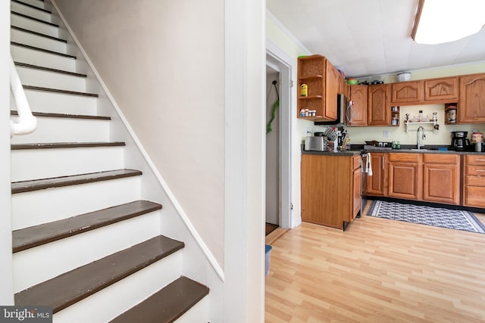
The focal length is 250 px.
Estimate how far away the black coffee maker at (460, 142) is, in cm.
406.6
